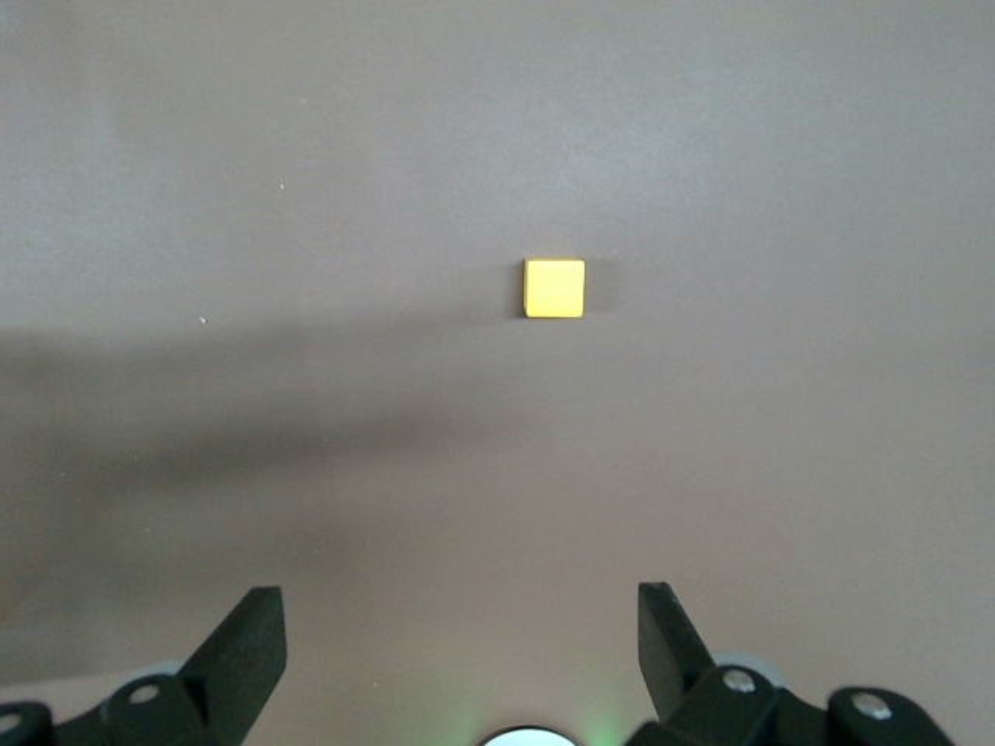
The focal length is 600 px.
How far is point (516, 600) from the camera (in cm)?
65.7
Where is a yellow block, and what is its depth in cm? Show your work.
Position in the image: (554, 280)
Edges: (524, 288), (583, 288)
Apparent span = 583 - 524 = 59 px
Real span ≈ 5.2 cm
Depth = focal length · real span / apparent span = 600 · 5.2 / 59 = 52.9 cm
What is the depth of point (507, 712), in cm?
69.3
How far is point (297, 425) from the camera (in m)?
0.606
